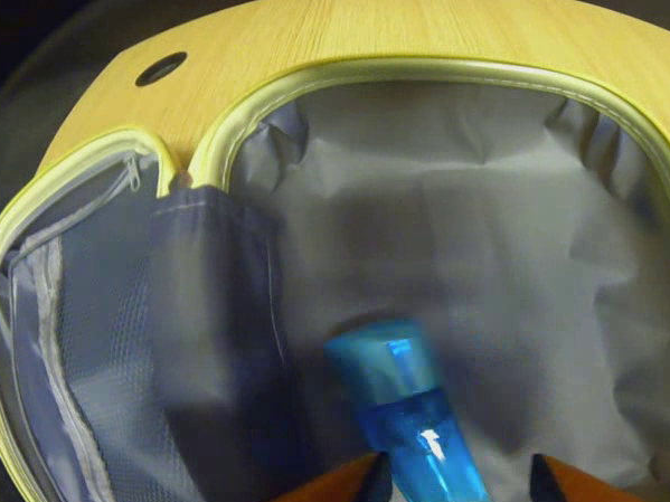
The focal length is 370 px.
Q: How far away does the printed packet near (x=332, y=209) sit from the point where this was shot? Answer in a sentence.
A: I can't answer that: there isn't a printed packet in the photo.
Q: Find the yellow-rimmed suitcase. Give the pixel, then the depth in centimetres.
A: (x=466, y=204), 18.3 cm
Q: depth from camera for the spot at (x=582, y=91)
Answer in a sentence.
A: The spot at (x=582, y=91) is at a depth of 13.9 cm.
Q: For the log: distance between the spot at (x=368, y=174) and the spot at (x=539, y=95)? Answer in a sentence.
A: A string stretched from the spot at (x=368, y=174) to the spot at (x=539, y=95) would measure 10.6 cm.
